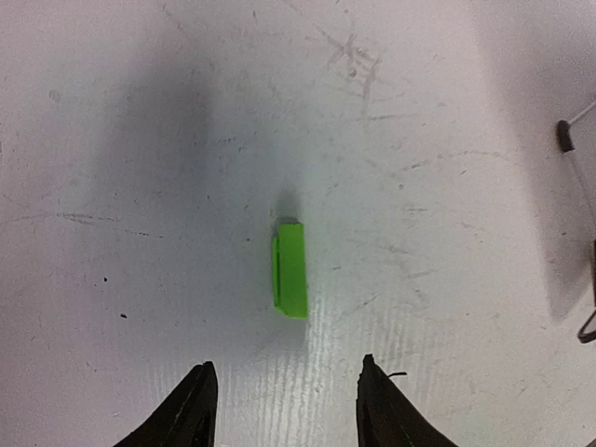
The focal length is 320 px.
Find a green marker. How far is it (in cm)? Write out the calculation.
Position in the image: (291, 298)
Opposite edges: (286, 224), (291, 318)
Apparent size = √((291 − 286)² + (318 − 224)²) = 94 px
True size ≈ 4.1 cm
Depth = focal length × true size ÷ apparent size = 320 × 4.1 ÷ 94 = 14.0 cm
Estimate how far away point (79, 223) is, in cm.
12.9
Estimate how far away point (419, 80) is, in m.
0.161
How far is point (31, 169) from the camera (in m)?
0.125
